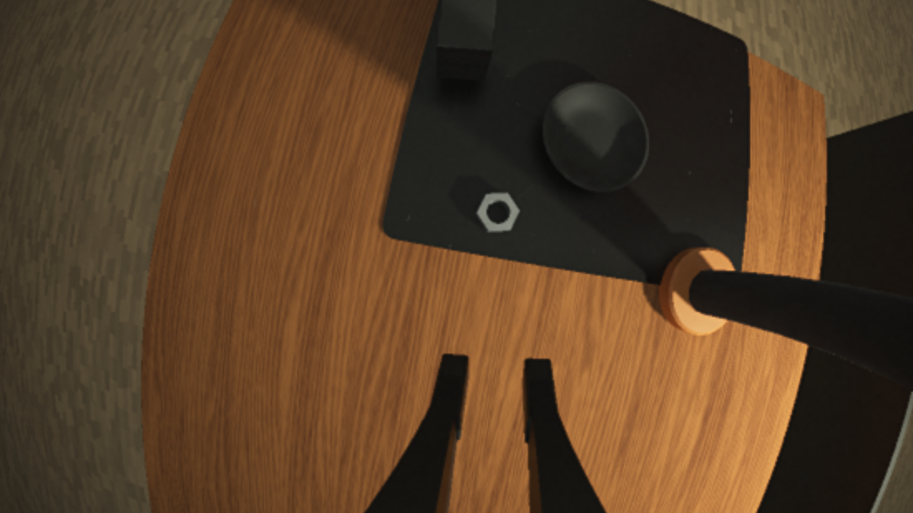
**Distance and direction, both horizontal and vertical, from the gripper's aim to the bowl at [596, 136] (centimeters)?**
right: 8.9, then up: 5.9

**How much lateral travel brings the tool tip in line with the block (centimeters)?**
left: 3.1

**I want to point straight at the block. In my camera view, up or down?**
up

**How far to the left or right of where the gripper is pointing is the spot at [244, 29] (centimeters)?**
left: 27.8

**how far from the nut are the gripper tips right now
(Unit: centimeters) Just the number.**
22.7

**Must the jaws be moved left so they line up with the spot at [390, 210]? Yes or no?**
Yes.

**how far left right up down to get on the spot at [656, 497]
(Unit: centimeters)**
right: 17.4, then down: 31.7

